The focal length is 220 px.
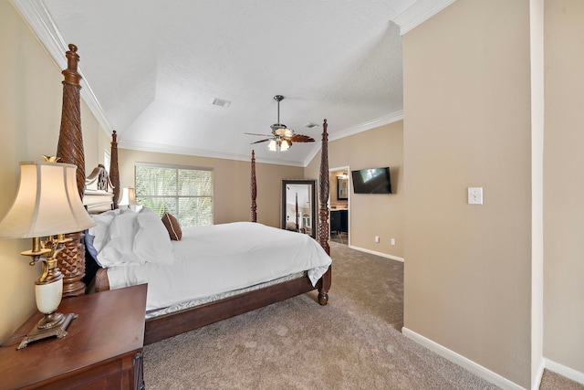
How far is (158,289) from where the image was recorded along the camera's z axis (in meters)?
1.70

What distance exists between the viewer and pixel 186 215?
5.37 m

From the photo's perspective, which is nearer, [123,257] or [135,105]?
[123,257]

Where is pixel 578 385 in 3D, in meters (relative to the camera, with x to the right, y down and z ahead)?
(1.95, 1.30, 1.53)

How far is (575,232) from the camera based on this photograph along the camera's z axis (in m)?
1.56

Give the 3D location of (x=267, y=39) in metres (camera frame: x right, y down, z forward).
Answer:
(-0.25, -1.62, 2.35)

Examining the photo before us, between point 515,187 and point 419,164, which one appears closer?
point 515,187

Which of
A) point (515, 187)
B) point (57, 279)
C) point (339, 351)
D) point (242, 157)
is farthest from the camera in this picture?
point (242, 157)

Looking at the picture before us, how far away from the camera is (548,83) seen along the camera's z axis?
5.29 ft

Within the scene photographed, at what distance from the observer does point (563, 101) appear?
1.57 metres

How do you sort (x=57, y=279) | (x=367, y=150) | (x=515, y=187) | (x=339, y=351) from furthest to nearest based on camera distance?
(x=367, y=150)
(x=339, y=351)
(x=515, y=187)
(x=57, y=279)

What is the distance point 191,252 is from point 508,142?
2516mm

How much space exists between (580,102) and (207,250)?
3.01m

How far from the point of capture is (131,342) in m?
0.89

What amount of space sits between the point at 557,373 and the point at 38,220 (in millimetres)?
3208

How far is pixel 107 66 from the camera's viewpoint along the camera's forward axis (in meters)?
2.13

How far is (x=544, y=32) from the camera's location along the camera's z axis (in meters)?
1.62

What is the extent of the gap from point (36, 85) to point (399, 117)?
4734 millimetres

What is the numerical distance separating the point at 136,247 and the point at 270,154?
486cm

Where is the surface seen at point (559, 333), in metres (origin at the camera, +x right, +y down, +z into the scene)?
(1.92, 0.99, 1.61)

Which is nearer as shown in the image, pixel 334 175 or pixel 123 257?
pixel 123 257

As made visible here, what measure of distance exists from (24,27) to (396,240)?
16.6 ft

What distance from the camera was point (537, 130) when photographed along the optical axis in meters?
1.48
